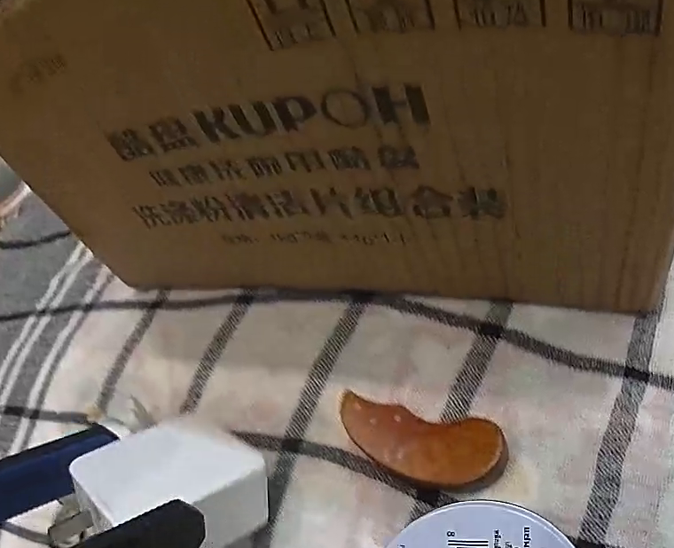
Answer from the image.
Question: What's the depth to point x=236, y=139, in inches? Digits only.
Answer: 5.7

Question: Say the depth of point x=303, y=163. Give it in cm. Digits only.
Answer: 14.7

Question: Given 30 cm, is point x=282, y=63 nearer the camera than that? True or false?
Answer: True.

